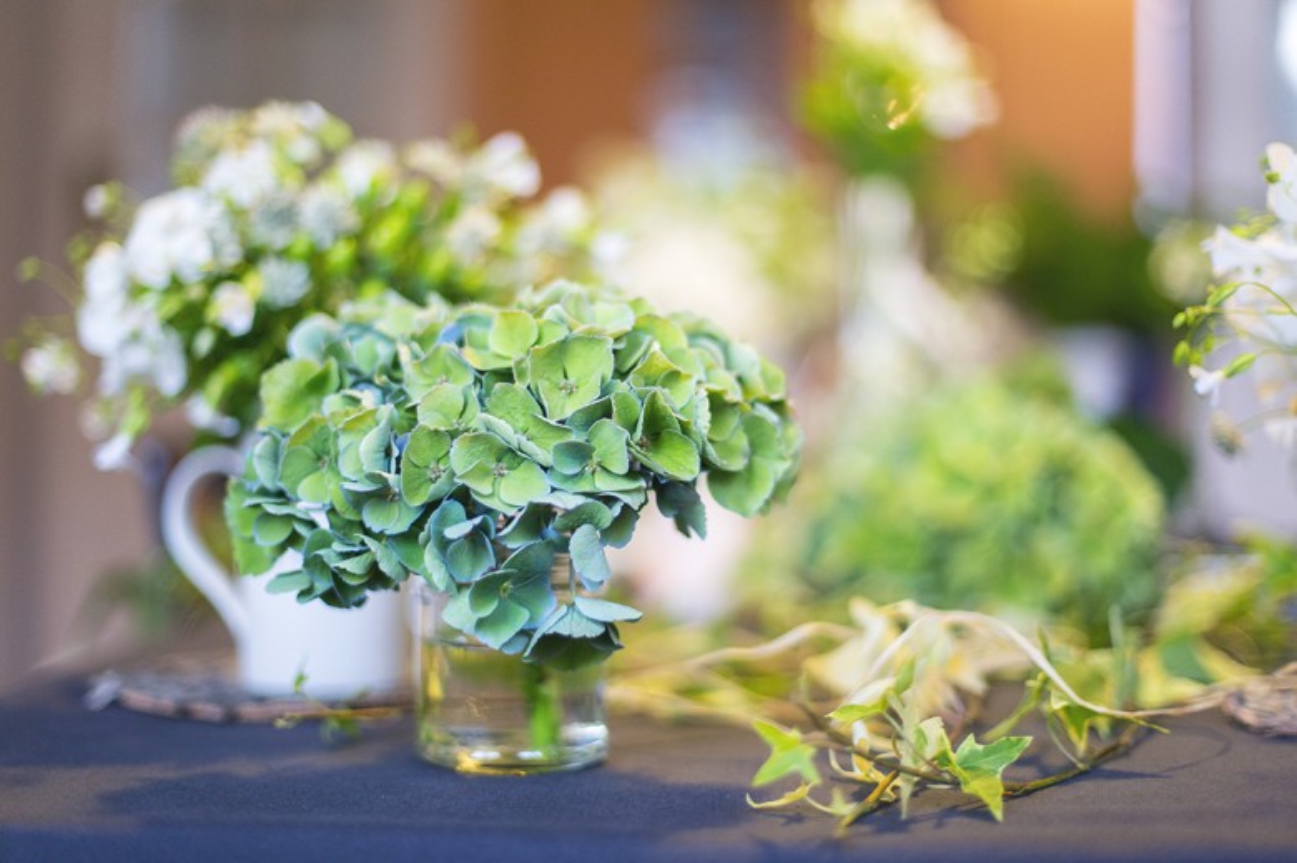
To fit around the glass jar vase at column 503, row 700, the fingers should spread 7 cm.
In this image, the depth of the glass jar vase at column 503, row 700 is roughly 66 cm.
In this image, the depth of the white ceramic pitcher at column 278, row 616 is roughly 78 cm.
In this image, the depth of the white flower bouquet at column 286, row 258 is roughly 76 cm.
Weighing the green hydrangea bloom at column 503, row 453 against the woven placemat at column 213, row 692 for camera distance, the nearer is the green hydrangea bloom.
